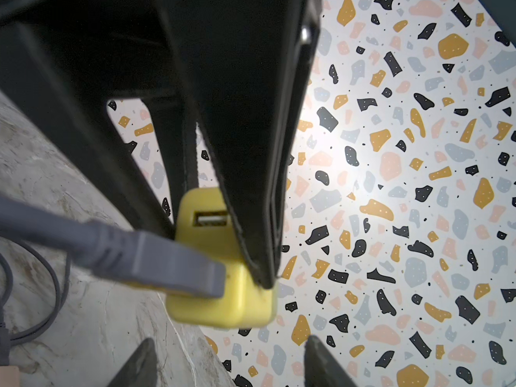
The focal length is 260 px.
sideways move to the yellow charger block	Right by 0.3 cm
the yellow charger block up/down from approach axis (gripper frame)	Up by 3.1 cm
